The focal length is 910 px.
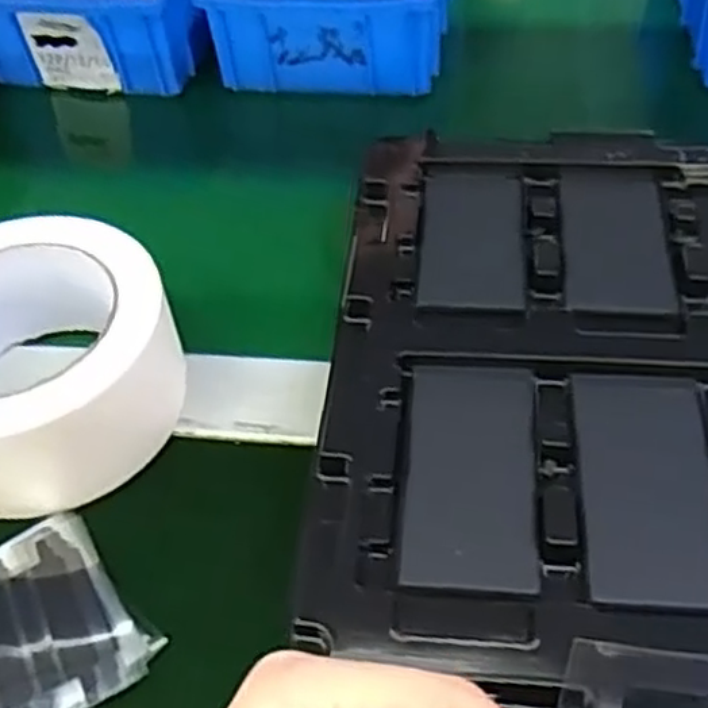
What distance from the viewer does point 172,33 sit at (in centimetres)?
51.5

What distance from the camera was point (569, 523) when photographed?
11.52 inches

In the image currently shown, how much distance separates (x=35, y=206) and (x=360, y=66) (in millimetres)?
245

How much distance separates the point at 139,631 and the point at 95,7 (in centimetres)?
35.7

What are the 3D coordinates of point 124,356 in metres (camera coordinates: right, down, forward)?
(-0.084, 0.001, 0.334)

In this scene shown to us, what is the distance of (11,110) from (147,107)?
0.293 feet

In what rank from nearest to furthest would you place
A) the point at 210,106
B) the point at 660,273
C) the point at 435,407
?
the point at 435,407
the point at 660,273
the point at 210,106

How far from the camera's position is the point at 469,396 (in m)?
0.333

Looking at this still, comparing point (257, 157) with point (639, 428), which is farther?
point (257, 157)

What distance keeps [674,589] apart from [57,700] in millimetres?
199

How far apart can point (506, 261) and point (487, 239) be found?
0.015 meters

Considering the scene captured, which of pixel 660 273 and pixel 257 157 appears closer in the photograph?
pixel 660 273

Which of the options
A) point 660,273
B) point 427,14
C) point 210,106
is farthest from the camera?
point 210,106

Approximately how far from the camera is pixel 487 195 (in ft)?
1.349

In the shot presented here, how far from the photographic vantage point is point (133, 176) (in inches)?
23.49

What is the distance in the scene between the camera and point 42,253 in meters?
0.404

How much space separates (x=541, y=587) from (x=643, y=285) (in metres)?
0.142

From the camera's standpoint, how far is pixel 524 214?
0.399m

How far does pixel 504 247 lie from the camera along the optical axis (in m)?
0.385

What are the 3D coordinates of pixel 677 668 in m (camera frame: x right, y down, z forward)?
(0.091, 0.089, 0.257)

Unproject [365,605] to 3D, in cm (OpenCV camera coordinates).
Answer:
(0.4, 7.7, 28.0)

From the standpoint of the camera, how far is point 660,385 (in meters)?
0.329
